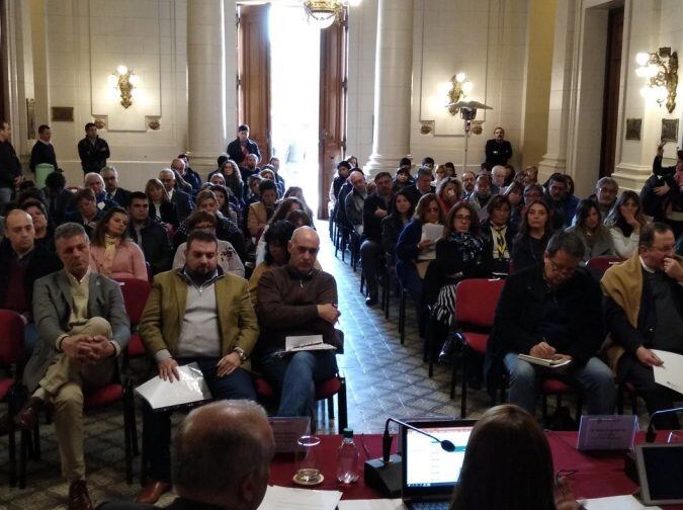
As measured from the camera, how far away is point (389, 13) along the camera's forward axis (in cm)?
1384

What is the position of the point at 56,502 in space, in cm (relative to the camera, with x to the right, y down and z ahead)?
(-149, 129, 433)

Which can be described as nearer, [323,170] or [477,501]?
[477,501]

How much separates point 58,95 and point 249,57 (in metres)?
3.61

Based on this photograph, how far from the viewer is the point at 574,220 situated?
7.06m

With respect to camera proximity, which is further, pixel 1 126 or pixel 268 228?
pixel 1 126

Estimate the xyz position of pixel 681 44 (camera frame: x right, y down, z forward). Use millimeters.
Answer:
(4018, -2494, 9832)

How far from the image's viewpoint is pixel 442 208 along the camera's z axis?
790 centimetres

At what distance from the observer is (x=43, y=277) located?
4741 mm

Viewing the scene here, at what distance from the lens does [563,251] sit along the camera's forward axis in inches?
185

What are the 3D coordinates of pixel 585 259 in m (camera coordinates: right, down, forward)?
(2.02, 0.04, 6.90)

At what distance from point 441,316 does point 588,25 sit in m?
7.98

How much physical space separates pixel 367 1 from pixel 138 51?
14.5ft

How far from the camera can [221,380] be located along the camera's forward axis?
15.0 feet

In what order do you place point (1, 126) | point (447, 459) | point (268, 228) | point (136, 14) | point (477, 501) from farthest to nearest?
point (136, 14), point (1, 126), point (268, 228), point (447, 459), point (477, 501)

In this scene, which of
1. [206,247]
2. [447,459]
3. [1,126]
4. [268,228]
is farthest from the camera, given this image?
[1,126]

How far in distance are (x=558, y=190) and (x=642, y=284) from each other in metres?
4.01

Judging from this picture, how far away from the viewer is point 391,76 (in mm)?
13976

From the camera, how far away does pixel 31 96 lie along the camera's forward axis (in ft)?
44.5

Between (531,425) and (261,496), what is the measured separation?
66 centimetres

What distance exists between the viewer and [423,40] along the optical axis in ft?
50.8

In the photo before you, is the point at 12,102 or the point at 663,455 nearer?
the point at 663,455

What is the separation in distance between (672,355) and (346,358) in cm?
289
